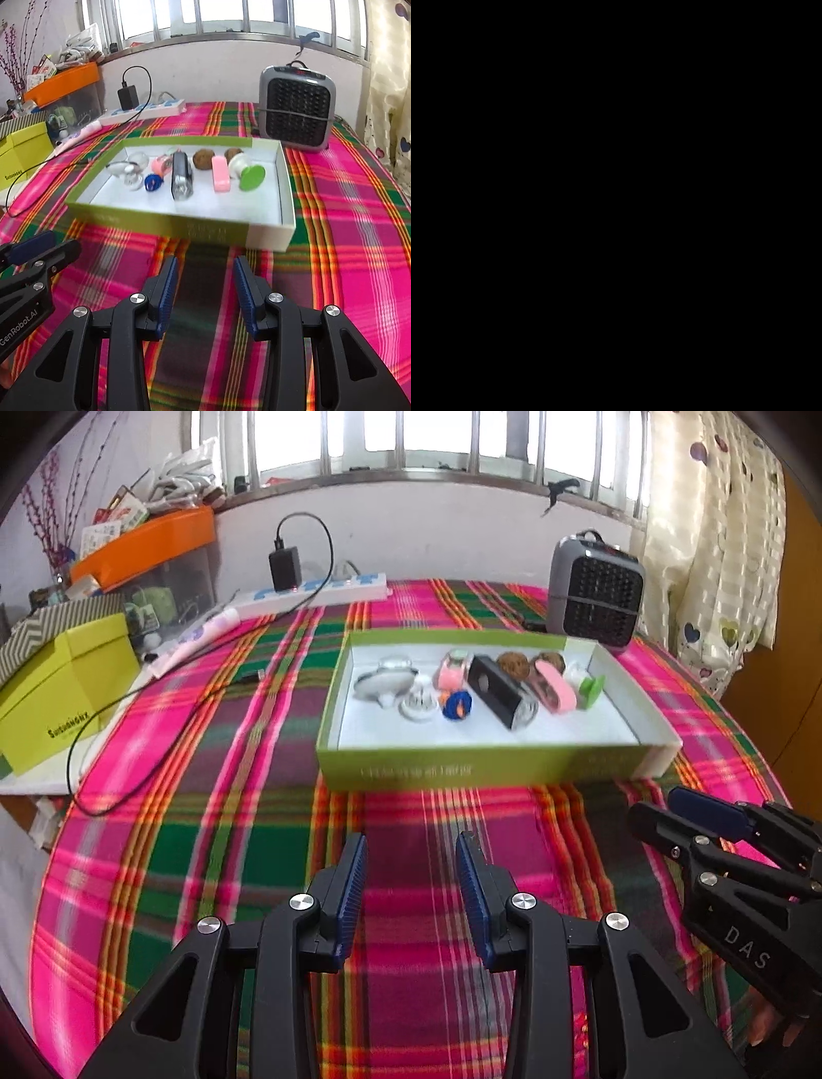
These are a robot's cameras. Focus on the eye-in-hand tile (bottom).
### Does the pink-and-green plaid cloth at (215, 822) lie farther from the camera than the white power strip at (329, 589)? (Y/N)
N

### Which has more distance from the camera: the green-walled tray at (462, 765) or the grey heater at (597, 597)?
The grey heater

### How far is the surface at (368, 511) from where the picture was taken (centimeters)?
Approximately 44.9 cm

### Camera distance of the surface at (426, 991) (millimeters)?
Approximately 108 mm

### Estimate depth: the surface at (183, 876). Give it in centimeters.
Approximately 13.8 cm

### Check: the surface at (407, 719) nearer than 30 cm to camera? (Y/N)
Y

